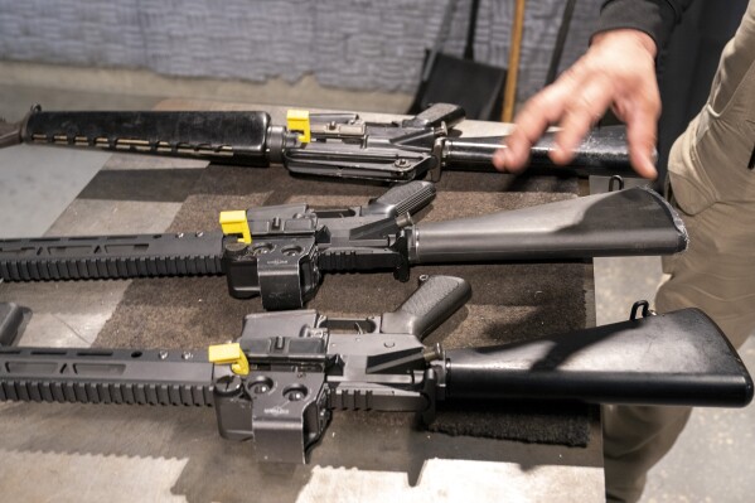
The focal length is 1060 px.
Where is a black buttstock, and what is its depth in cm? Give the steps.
Position in the image: (610, 364)
Opposite edges: (449, 372), (741, 362)
Span in pixels = sqrt((741 - 449)^2 + (372 - 362)^2) = 292 px
Actual span ≈ 25.5 cm
Distance = focal length * actual span / span in pixels = 1060 * 25.5 / 292 = 92.6 cm
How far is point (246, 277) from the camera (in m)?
1.084
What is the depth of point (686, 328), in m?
0.940
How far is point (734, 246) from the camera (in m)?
1.123
